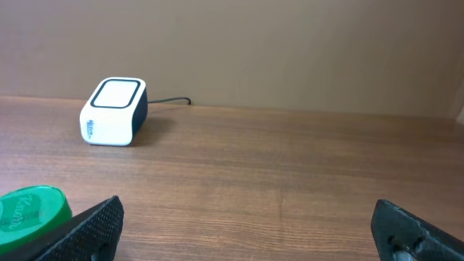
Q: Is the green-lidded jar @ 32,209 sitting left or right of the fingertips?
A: That's left.
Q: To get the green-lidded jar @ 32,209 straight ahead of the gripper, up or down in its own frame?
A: Move the gripper down.
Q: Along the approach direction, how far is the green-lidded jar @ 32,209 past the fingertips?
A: It's 89 mm.
